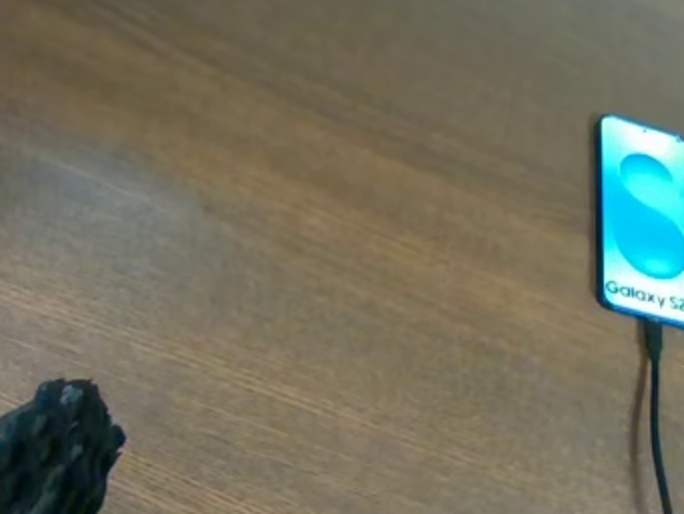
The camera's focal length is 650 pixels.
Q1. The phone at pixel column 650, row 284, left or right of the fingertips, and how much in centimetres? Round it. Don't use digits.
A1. Right fifteen centimetres

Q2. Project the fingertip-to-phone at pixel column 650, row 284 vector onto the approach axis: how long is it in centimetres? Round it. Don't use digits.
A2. Twenty-eight centimetres

